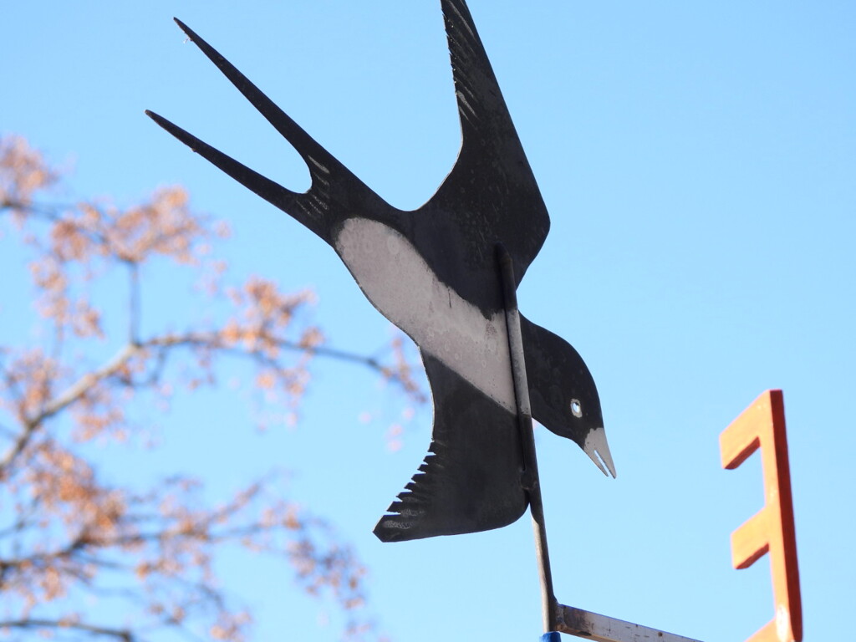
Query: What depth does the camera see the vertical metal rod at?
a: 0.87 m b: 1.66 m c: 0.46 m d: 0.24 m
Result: b
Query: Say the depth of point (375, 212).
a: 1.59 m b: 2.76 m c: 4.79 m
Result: a
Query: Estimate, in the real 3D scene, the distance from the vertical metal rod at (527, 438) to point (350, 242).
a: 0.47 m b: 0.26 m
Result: b
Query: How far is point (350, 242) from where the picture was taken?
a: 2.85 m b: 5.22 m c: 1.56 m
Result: c
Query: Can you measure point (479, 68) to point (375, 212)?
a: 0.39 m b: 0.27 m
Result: b
